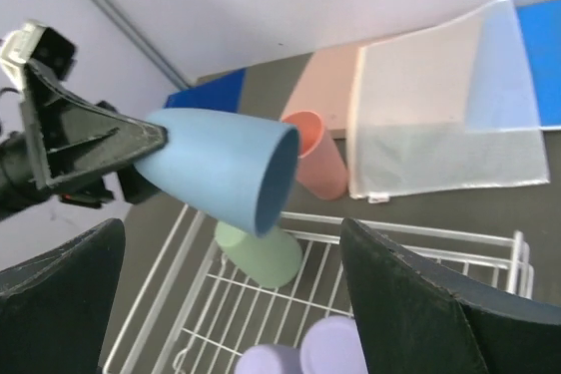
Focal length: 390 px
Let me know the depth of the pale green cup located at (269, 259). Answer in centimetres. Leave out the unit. 47.3
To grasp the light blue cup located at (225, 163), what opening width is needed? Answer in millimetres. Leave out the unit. 67
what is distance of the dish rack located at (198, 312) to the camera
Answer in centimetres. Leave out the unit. 61.5
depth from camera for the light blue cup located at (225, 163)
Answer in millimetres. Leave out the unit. 238
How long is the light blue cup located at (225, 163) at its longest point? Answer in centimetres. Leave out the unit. 9.4
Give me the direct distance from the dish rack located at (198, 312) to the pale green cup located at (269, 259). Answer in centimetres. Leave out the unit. 20.9
